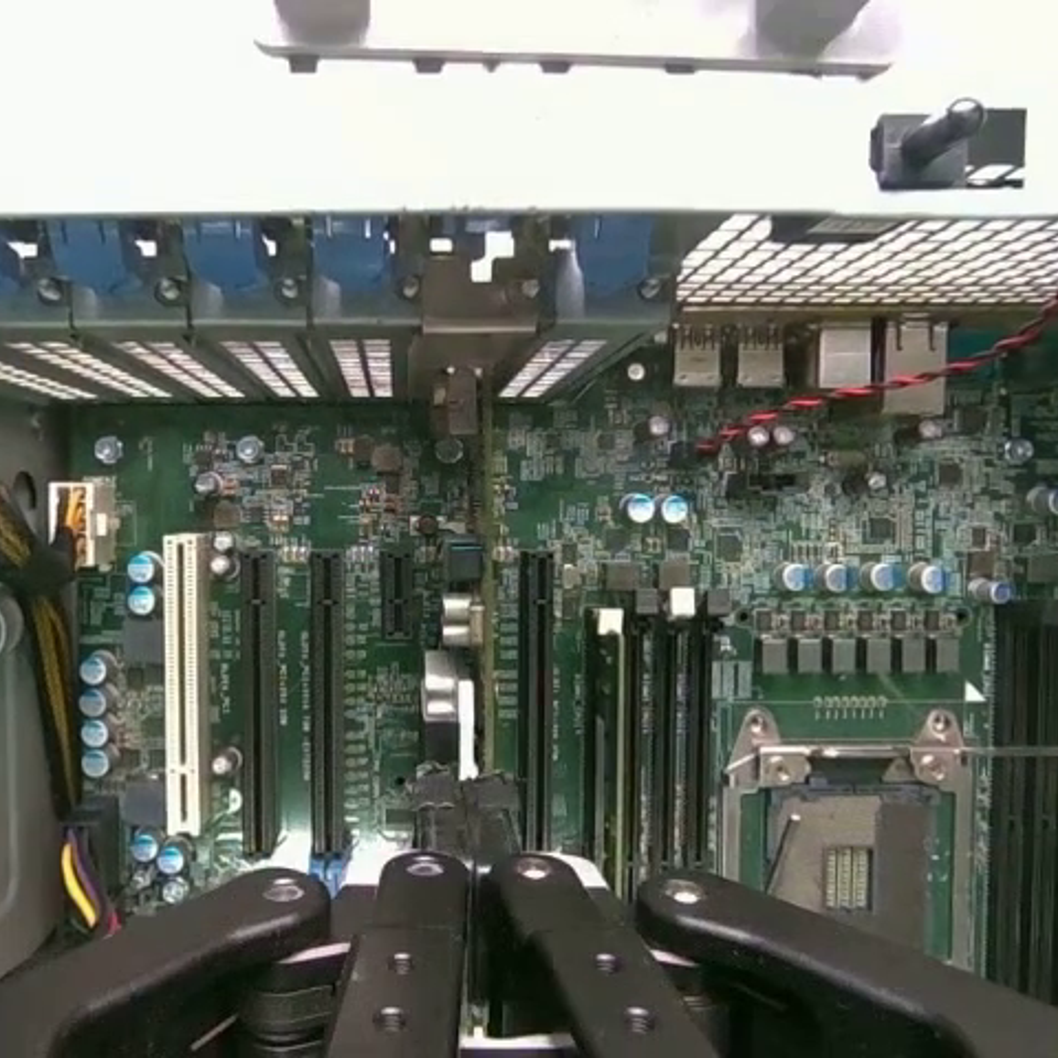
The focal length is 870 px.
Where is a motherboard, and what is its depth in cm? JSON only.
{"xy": [728, 660], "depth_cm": 25.8}
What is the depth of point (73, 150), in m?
0.106
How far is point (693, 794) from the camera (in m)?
0.257
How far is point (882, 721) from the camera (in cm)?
25.9
